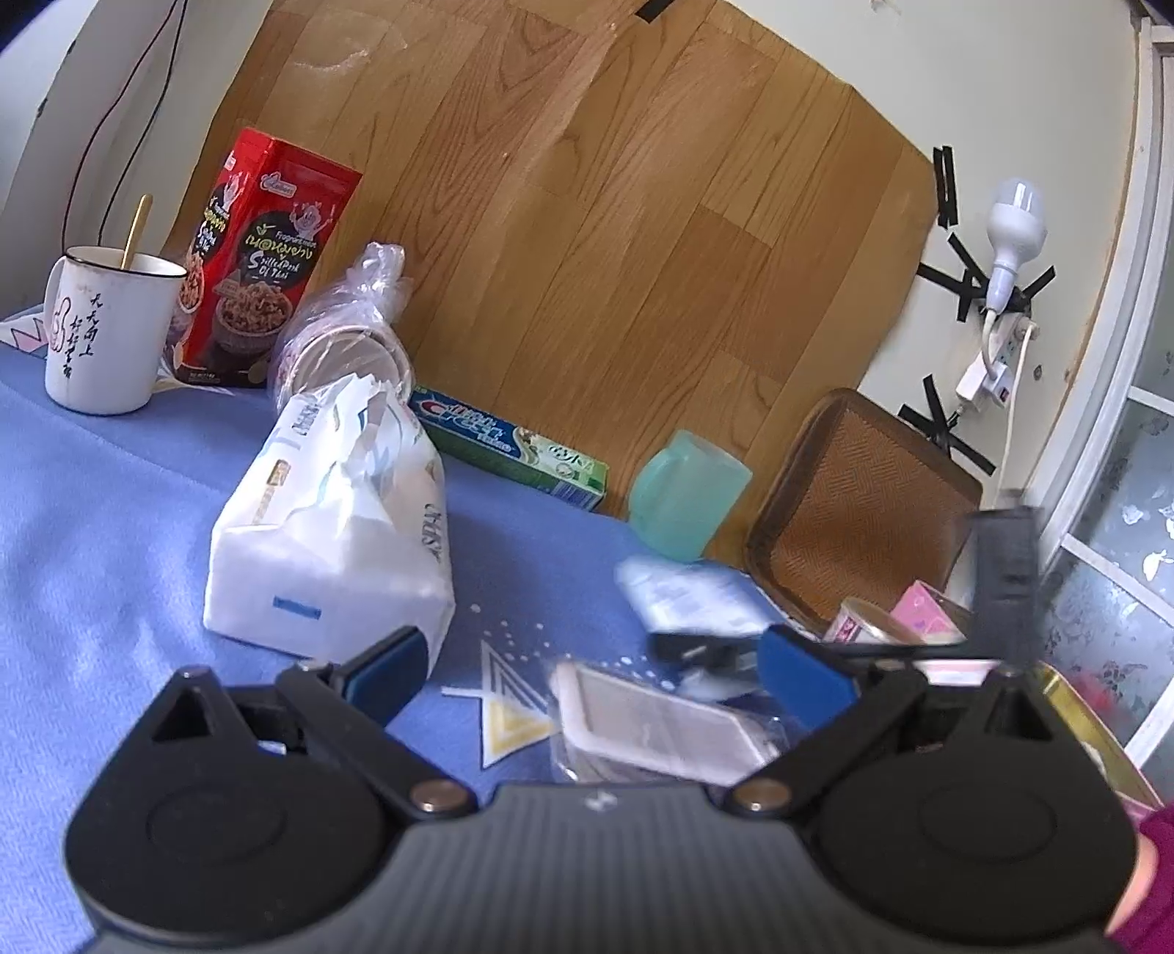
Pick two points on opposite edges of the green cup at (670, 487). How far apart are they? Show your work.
Real size: about 8.8 cm
Edges: (642, 469), (721, 521)
Size in the image = sqrt((721 - 642)^2 + (521 - 469)^2) = 95 px
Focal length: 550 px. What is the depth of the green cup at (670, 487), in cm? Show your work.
Depth = focal length * real size / size in the image = 550 * 8.8 / 95 = 50.9 cm
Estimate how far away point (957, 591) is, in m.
0.73
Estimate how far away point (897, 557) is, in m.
0.63
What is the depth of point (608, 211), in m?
0.47
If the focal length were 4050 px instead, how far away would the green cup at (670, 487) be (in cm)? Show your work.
Depth = focal length * real size / size in the image = 4050 * 8.8 / 95 = 375.2 cm
